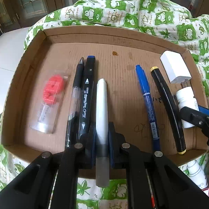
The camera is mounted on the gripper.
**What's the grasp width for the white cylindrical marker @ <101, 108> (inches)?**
~0.5 inches

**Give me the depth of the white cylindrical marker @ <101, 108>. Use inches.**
~4.6 inches

